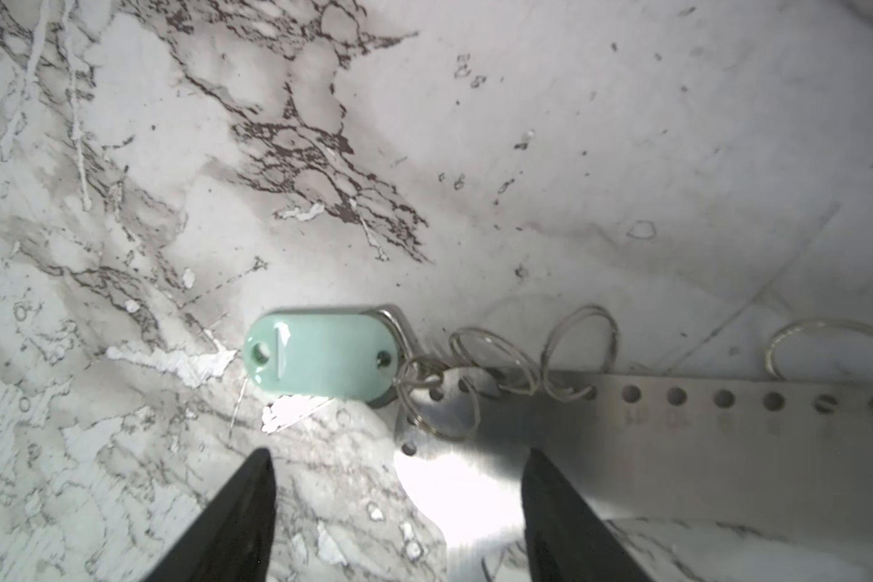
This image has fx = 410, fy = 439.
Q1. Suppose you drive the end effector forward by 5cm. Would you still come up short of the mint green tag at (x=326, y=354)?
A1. No.

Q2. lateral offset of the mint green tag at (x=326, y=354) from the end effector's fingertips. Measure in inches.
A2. That's 0.8in to the left.

